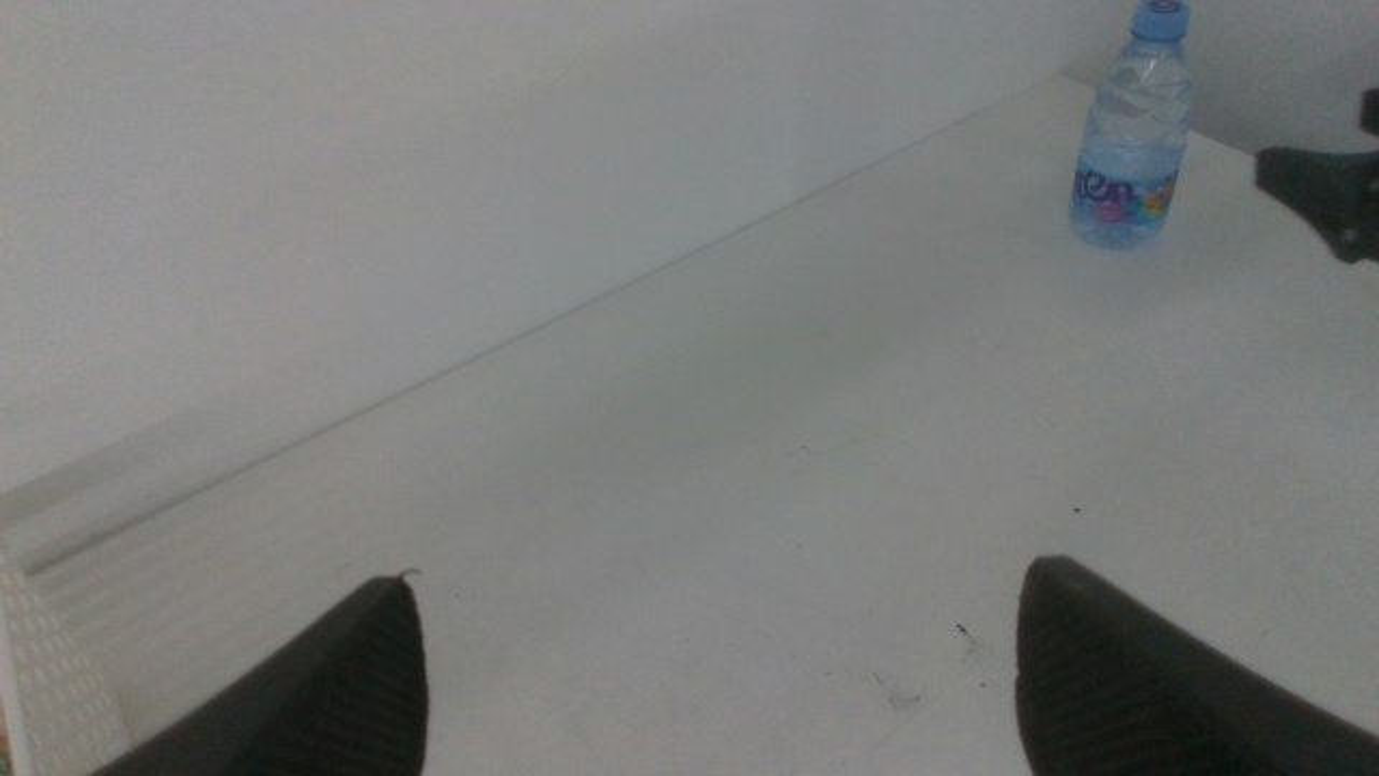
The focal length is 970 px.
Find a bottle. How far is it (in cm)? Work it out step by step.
Location: (1132, 130)
Opposite edges: (1088, 110), (1188, 135)
Span in the image = sqrt((1188 - 1088)^2 + (135 - 110)^2) = 103 px
Actual span: about 6.5 cm
Depth = focal length * actual span / span in the image = 970 * 6.5 / 103 = 61.2 cm
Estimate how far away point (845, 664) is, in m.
0.474
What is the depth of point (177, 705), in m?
0.503
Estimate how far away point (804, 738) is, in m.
0.450
